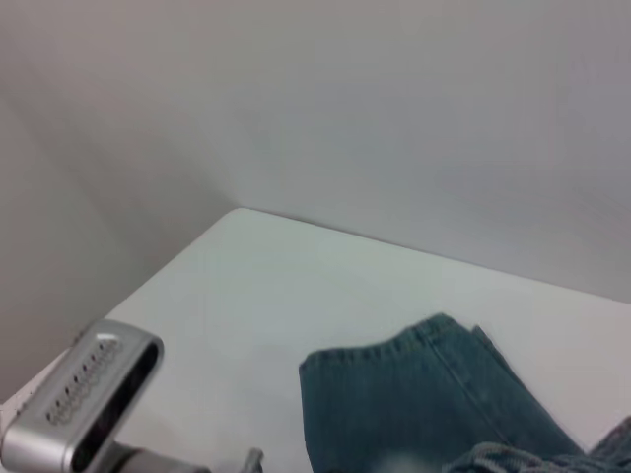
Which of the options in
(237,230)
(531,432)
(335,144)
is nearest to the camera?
(531,432)

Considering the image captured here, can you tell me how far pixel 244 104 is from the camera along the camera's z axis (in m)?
0.71

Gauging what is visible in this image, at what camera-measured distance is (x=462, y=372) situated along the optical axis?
528 millimetres

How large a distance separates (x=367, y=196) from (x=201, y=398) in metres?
0.29

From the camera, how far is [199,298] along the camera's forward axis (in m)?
0.82

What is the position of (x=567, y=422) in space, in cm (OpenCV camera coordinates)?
(18.5, 13.9, 45.5)

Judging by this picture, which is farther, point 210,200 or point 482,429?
point 210,200

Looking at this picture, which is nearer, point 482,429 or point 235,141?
point 482,429

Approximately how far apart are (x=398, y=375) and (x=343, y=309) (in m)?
0.13

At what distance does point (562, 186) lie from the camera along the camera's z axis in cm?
46.6

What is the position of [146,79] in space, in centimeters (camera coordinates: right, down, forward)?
(-24.7, -22.3, 84.3)

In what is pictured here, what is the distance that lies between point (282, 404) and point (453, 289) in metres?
0.21

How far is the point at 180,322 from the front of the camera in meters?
0.79

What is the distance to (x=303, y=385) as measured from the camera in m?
0.60

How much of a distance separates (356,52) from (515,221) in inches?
8.02

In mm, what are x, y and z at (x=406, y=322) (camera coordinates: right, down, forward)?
(86, 87, 609)

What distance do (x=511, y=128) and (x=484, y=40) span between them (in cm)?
7.4

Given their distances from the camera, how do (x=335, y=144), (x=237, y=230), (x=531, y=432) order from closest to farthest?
(x=531, y=432) → (x=335, y=144) → (x=237, y=230)

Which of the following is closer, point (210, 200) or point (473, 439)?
point (473, 439)

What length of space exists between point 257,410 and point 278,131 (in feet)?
1.03

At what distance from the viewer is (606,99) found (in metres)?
0.39

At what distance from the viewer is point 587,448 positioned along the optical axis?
0.43m

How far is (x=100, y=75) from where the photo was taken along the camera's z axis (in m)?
0.95
